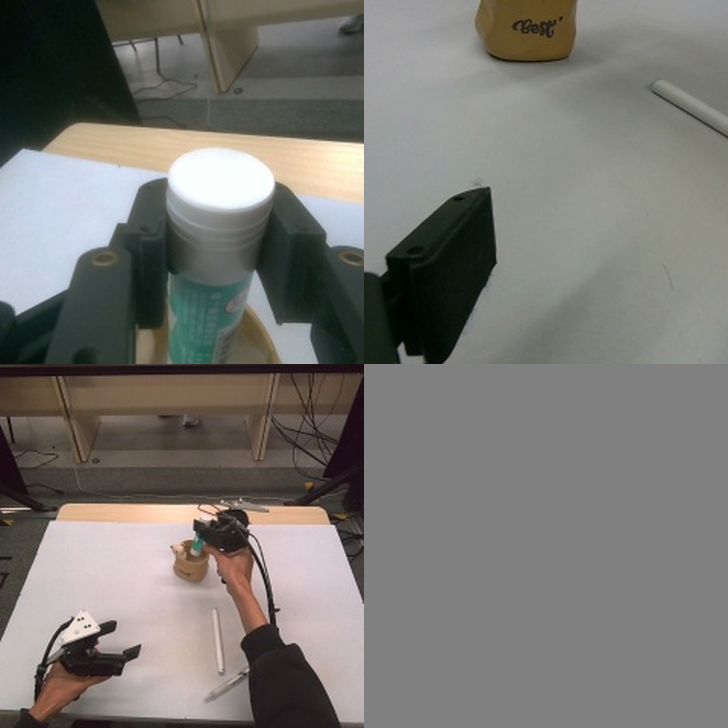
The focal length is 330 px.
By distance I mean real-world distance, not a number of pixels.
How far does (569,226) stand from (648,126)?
11.2 cm

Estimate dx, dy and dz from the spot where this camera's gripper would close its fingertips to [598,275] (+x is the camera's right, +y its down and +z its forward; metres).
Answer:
(0.000, 0.039, 0.048)

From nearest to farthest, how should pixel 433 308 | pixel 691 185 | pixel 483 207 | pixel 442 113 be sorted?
pixel 433 308 < pixel 483 207 < pixel 691 185 < pixel 442 113

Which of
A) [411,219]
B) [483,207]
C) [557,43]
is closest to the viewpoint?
[483,207]

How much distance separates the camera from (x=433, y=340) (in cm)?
6.9

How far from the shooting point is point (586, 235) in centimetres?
17.3

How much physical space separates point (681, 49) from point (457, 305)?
0.35 metres

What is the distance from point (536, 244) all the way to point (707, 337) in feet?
0.30

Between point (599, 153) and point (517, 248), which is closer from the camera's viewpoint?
point (517, 248)

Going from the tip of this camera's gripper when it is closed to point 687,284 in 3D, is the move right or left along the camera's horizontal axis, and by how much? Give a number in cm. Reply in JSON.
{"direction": "right", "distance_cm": 4.5}

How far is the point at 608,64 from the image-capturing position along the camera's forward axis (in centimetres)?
29.7

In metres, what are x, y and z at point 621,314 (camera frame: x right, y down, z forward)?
(0.034, 0.060, 0.145)

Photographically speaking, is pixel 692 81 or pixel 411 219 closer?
pixel 411 219

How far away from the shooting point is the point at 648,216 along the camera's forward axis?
0.18m

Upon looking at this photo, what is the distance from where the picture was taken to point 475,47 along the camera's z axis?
29.5 centimetres

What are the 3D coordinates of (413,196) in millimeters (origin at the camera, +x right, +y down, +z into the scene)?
(-69, 8, 184)

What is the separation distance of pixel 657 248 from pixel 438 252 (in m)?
0.13

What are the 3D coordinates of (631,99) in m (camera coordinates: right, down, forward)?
(0.070, -0.068, 0.261)

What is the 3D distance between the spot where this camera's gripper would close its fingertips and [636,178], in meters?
0.10

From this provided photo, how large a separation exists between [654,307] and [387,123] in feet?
0.63

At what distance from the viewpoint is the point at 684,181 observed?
20.4 centimetres

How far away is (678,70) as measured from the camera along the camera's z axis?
0.30m

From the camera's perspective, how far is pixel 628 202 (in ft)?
0.62

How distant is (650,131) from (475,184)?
0.427 feet

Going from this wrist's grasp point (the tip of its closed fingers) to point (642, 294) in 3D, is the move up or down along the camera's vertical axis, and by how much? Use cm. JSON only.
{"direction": "down", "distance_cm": 4.7}

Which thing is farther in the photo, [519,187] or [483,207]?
[519,187]

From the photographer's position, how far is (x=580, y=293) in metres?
0.15
